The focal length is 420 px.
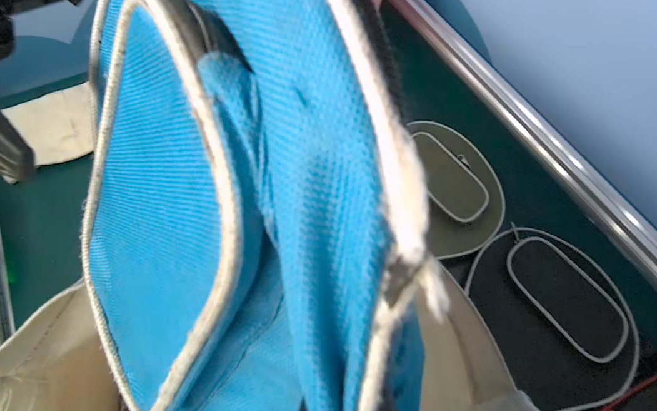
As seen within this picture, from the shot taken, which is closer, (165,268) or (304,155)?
(304,155)

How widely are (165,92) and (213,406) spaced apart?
0.091 meters

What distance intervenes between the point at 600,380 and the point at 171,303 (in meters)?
0.516

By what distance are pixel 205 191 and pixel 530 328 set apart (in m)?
0.498

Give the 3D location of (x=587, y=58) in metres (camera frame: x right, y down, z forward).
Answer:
(0.343, -0.183, 0.547)

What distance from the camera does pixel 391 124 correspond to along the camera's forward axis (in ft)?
0.225

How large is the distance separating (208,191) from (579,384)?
0.515 meters

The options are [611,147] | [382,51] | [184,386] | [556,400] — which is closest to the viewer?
[382,51]

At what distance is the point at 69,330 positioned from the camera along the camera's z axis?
280 mm

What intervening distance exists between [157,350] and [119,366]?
1.50 inches

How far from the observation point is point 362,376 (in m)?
0.074

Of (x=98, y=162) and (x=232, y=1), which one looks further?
(x=98, y=162)

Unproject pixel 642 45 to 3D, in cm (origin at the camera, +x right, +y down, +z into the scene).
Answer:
(37.0, -17.6, 48.5)

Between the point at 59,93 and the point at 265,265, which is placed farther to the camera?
the point at 59,93

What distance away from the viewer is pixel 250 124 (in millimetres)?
91

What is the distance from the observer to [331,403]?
0.076 meters

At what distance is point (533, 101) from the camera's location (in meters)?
0.643

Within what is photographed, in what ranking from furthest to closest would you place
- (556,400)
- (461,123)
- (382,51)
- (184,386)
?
(461,123), (556,400), (184,386), (382,51)

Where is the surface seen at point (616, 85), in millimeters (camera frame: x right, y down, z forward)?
(367, -144, 530)

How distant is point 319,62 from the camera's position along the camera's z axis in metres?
0.074

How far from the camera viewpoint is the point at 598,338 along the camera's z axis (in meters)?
0.504

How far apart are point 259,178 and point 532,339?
0.501m

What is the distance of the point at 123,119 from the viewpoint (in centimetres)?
13.8
